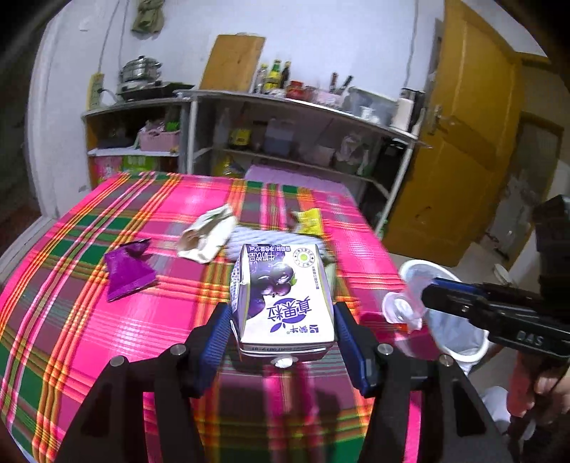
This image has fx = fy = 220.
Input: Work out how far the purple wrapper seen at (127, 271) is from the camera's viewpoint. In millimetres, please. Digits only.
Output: 182
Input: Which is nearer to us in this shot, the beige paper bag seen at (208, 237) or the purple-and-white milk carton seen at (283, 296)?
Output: purple-and-white milk carton
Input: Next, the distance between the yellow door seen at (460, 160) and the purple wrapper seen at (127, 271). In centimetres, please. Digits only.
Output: 151.9
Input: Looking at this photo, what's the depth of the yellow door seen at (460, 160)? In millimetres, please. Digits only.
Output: 905
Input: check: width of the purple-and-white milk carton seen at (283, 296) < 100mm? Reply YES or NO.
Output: YES.
